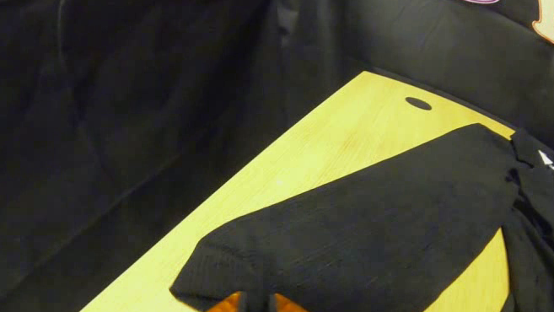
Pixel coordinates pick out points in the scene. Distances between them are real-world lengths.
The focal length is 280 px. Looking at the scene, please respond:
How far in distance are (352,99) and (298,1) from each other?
519 millimetres

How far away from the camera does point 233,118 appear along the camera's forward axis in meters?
0.642

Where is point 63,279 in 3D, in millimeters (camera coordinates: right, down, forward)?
(-314, 193, 257)

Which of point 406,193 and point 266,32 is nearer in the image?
point 406,193

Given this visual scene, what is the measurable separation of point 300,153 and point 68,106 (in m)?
0.273

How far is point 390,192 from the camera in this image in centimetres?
20.7

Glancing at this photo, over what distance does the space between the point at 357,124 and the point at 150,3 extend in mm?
343

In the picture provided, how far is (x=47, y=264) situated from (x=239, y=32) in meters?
0.607

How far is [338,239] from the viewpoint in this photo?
0.163 metres

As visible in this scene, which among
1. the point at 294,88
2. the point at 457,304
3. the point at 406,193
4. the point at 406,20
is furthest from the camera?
the point at 294,88

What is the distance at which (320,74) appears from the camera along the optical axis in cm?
82.5

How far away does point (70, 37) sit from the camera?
210mm

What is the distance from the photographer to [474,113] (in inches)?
18.91

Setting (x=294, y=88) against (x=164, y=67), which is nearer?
(x=164, y=67)

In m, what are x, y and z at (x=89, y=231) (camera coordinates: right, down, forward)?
(-0.267, 0.113, 0.298)

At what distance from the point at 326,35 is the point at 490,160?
64.5 centimetres

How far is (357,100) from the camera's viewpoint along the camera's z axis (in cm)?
38.7

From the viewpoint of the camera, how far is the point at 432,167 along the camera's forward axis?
245mm

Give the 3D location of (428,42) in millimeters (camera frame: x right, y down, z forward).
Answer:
(421, -375, 596)

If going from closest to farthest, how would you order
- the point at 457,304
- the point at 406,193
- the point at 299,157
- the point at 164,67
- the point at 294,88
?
the point at 457,304, the point at 406,193, the point at 299,157, the point at 164,67, the point at 294,88

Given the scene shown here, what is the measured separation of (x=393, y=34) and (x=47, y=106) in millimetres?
796

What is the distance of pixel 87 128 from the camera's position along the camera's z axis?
0.272 meters
